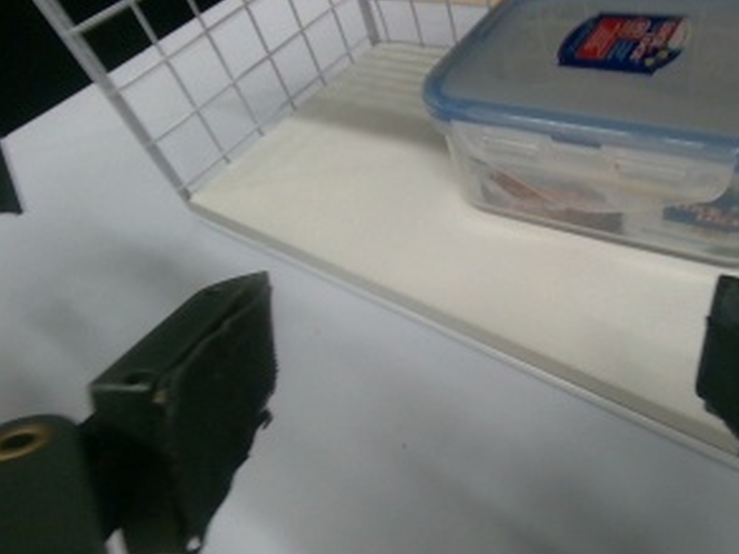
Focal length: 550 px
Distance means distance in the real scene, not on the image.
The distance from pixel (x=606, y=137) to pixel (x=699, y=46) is 2 inches.
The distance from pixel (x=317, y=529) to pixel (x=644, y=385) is 4 inches.
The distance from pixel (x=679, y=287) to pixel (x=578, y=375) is 2 inches.
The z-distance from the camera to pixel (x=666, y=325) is 6 inches.
